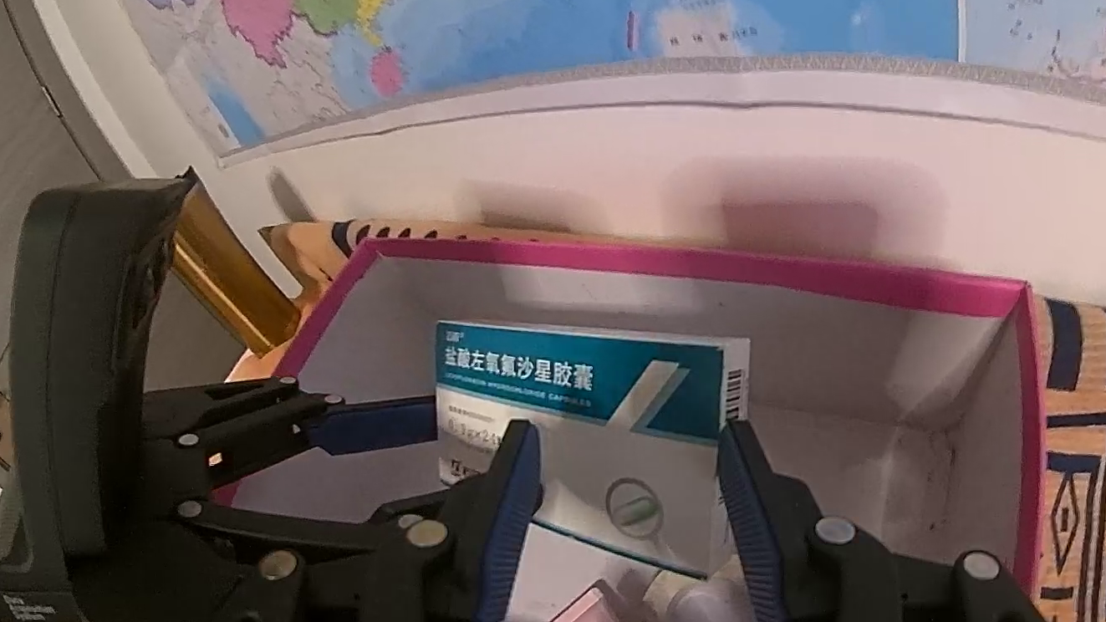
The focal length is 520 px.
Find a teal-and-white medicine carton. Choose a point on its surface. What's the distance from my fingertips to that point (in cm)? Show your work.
Where the fingertips would meet: pixel (629, 447), depth: about 12.9 cm
Teal-and-white medicine carton: pixel (629, 413), depth: about 13.7 cm
Ahead = object depth - fingertip depth = 13.7 - 12.9 = 0.8 cm
Right of the fingertips: about 0.0 cm
Down from the fingertips: about -0.8 cm
Total distance = sqrt(ahead^2 + right^2 + down^2) = sqrt(0.8^2 + 0.0^2 + (-0.8)^2) = 1.1 cm
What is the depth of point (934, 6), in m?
0.113
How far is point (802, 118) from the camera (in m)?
0.170
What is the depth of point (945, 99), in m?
0.135
